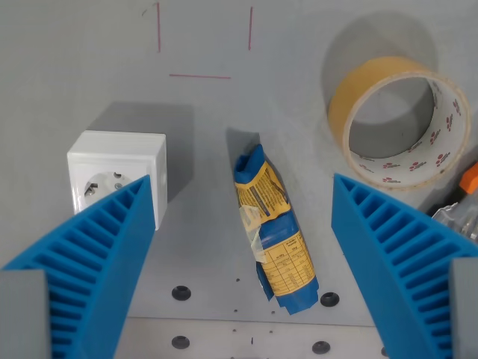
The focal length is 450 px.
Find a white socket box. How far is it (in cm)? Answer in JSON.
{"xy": [119, 172], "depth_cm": 31.9}
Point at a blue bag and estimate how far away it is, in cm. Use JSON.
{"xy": [272, 235], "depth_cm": 36.9}
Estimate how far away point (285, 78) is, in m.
0.337
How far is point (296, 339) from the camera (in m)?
0.450
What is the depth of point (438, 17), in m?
0.320
